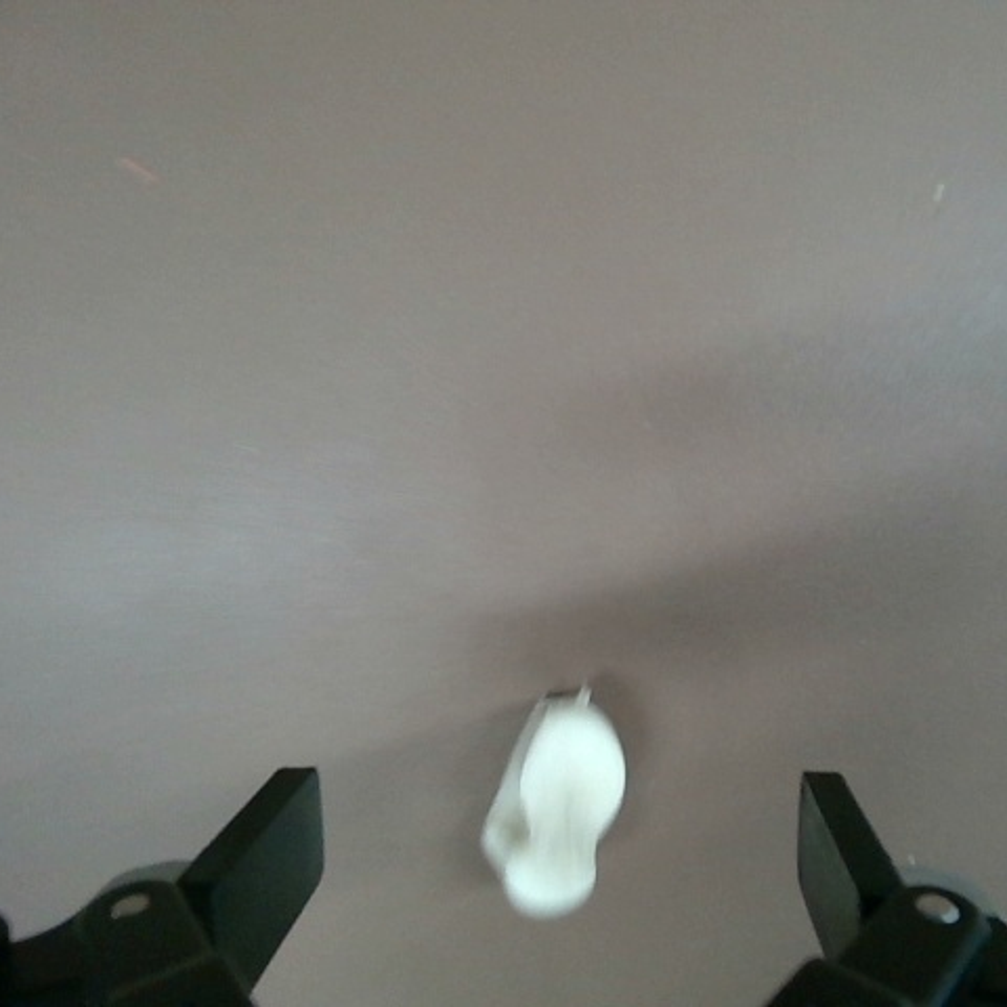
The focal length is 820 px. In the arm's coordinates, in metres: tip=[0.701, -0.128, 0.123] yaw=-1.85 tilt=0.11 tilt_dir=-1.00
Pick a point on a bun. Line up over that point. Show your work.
Bun: pixel (556, 808)
Going straight down, the gripper lands at: (557, 686)
Gap right in the picture ≈ -0.001 m
Gap up in the picture ≈ -0.036 m
Picture right, in the arm's axes = (cos(yaw), sin(yaw)) = (cos(-1.85), sin(-1.85)) = (-0.276, -0.961)
Picture up, in the arm's axes = (-sin(yaw), cos(yaw)) = (0.961, -0.276)
Move = gap right · picture right + gap up · picture up = -0.001 · (-0.276, -0.961) + (-0.036) · (0.961, -0.276) = (-0.034, 0.011) m
New position = tip + move = (0.701, -0.128) + (-0.034, 0.011) = (0.667, -0.117) m
Distance to move = √((-0.034)² + 0.011²) = 0.036 m
Lined up before moving (within 0.02 m)? 0.036 ≥ 0.02, so no
